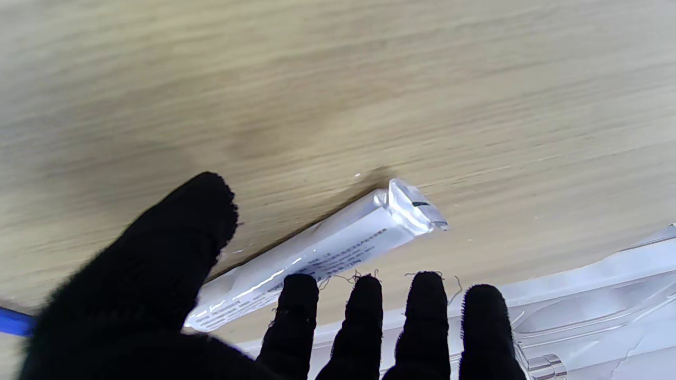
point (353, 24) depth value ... 8 cm
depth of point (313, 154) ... 12 cm
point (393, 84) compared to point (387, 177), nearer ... point (393, 84)
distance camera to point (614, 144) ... 16 cm
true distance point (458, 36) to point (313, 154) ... 7 cm
